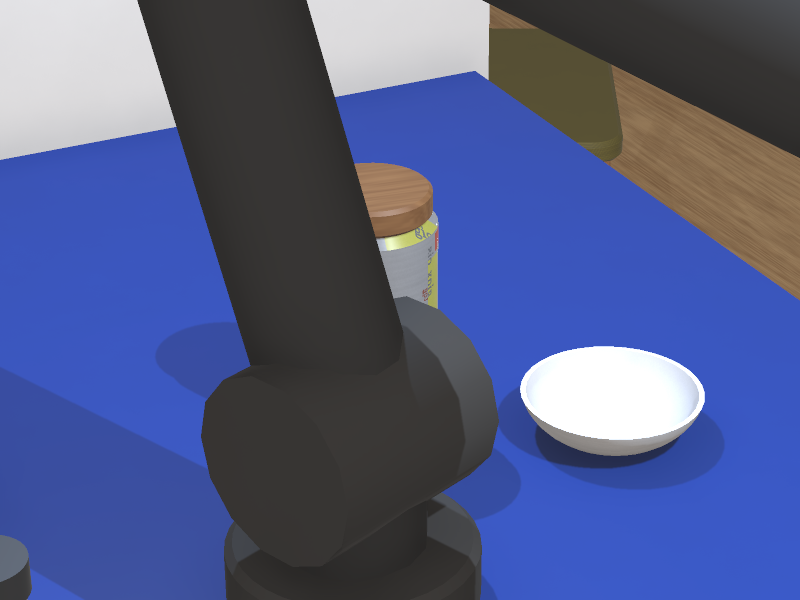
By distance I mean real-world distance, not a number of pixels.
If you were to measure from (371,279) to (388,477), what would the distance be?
89mm

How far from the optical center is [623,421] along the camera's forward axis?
114.4 centimetres

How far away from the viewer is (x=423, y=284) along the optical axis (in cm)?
107.0

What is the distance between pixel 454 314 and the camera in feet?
4.146

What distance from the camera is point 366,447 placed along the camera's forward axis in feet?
2.975

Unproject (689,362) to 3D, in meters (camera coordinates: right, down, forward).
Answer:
(0.170, 0.037, 1.210)

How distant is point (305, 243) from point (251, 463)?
0.352ft

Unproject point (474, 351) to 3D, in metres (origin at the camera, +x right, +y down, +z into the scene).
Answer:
(0.035, 0.024, 0.961)

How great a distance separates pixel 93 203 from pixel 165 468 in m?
0.346

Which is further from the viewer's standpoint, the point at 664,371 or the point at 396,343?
the point at 664,371

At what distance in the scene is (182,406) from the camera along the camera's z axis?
3.833ft

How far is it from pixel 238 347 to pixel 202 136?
1.116ft

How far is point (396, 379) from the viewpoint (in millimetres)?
929

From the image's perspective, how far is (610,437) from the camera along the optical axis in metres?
1.087

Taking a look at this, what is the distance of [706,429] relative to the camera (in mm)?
1143

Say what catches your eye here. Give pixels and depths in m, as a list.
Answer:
- bowl [612,399]: 1.164 m

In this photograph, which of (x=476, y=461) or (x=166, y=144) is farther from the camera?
(x=166, y=144)

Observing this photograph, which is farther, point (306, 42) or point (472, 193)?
point (472, 193)
